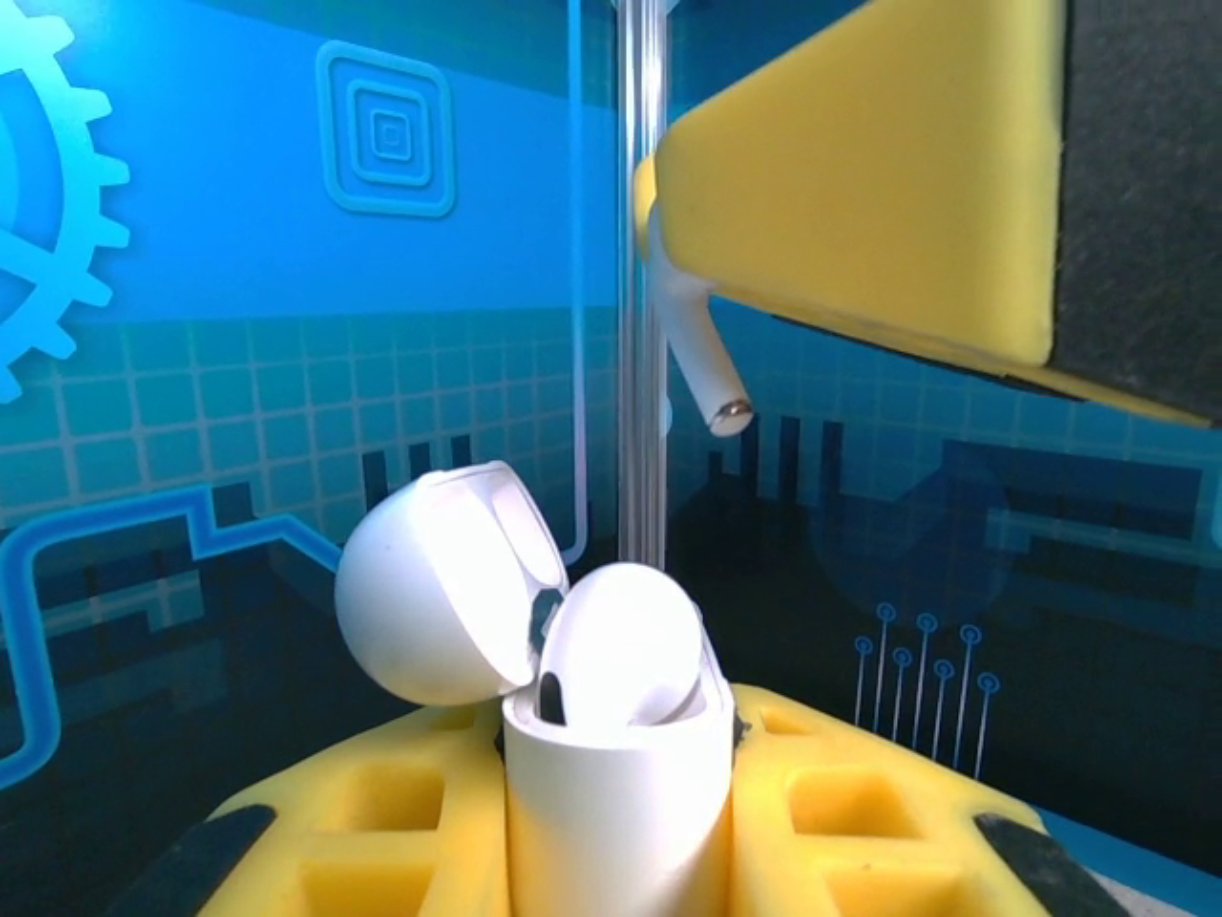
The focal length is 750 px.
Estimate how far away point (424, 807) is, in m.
0.068
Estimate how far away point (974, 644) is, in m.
0.630
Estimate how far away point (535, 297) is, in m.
0.690
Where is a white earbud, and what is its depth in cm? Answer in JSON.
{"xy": [625, 635], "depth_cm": 6.8}
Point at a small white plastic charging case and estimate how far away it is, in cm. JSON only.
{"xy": [617, 812], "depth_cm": 5.9}
